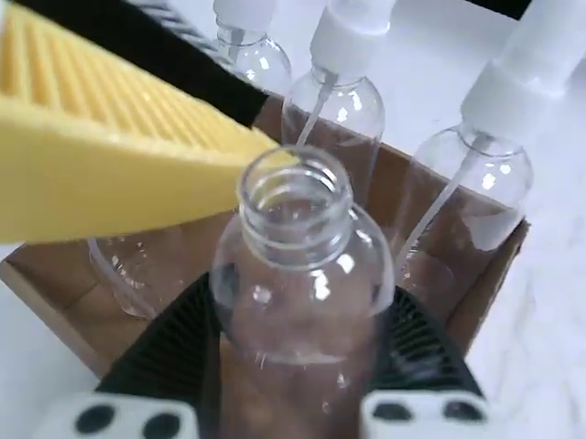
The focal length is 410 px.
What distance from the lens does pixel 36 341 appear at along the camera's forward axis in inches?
7.39

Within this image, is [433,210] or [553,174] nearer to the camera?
[433,210]

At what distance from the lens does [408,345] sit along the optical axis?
3.65 inches

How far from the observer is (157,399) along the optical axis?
3.09 inches

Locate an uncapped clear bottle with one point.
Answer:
(298, 264)

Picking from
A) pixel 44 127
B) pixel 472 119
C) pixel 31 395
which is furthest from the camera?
pixel 31 395

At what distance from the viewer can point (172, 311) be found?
10.4 centimetres

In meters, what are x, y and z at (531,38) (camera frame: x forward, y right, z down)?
(0.103, 0.057, -0.045)

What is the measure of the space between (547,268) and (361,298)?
0.170m

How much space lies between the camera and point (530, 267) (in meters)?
0.223

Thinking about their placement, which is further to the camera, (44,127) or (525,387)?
(525,387)

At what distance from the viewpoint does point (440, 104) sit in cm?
30.1

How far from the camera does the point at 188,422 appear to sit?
0.231 ft

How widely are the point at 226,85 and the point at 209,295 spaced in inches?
2.21

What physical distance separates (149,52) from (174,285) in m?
0.152

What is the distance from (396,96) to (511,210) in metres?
0.189

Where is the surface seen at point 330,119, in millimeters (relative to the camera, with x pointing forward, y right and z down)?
(147, 10, -36)

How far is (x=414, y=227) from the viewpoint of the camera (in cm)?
15.9
